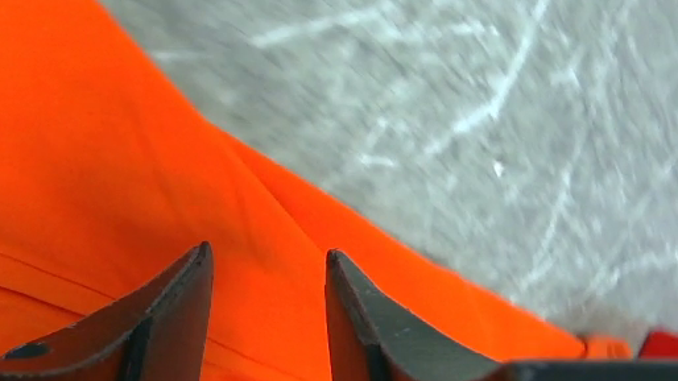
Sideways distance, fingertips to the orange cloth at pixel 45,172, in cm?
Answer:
Left: 8.0 cm
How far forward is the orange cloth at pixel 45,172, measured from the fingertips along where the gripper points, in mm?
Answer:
40 mm
